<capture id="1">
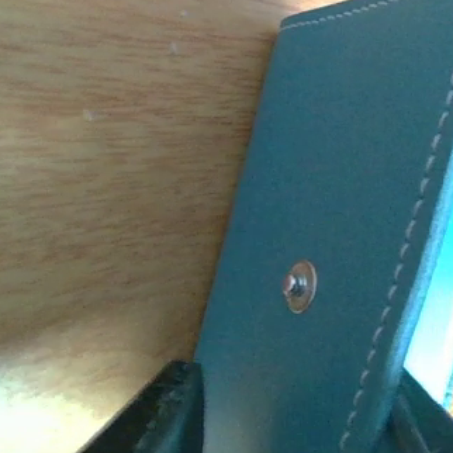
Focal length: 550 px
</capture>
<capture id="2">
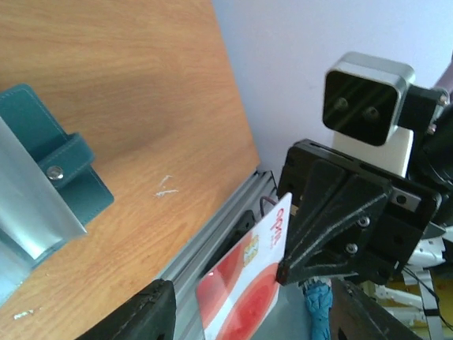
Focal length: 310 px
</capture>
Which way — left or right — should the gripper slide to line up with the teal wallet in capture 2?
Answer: Left.
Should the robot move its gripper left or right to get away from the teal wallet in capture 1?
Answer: Left.
